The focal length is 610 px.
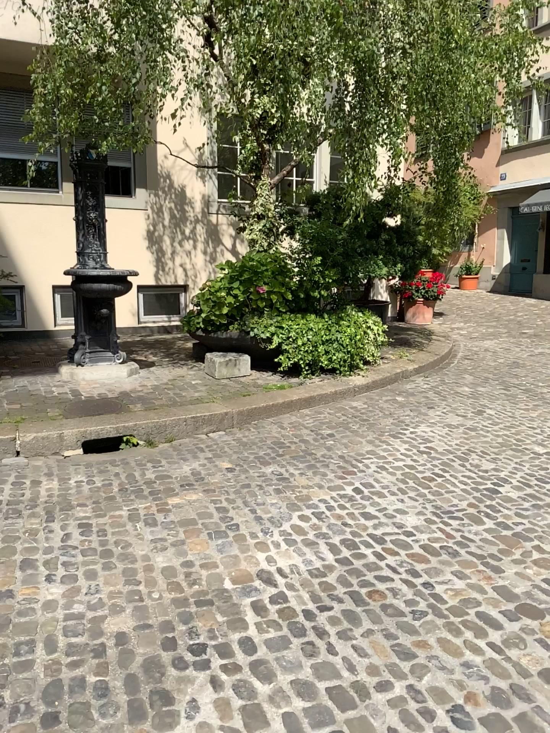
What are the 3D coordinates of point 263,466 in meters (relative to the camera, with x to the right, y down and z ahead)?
(-0.08, 0.65, 3.91)

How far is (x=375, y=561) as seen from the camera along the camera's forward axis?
2.73 m

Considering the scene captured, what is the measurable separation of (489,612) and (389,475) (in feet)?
4.76

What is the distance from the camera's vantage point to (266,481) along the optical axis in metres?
3.65

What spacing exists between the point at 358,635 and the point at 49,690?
1.05 m

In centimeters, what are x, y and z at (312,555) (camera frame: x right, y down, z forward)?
(16, 87, 277)

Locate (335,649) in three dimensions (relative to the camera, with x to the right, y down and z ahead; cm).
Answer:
(21, 99, 213)

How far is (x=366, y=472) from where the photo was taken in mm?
3830

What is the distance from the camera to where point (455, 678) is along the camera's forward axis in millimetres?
2002

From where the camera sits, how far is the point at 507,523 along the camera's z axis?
3133 millimetres

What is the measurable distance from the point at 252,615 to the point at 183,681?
0.42 metres

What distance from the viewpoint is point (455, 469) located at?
3914mm

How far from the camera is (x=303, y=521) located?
3.12m

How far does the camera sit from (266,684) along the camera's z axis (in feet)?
6.42

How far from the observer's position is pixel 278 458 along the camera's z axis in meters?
4.09
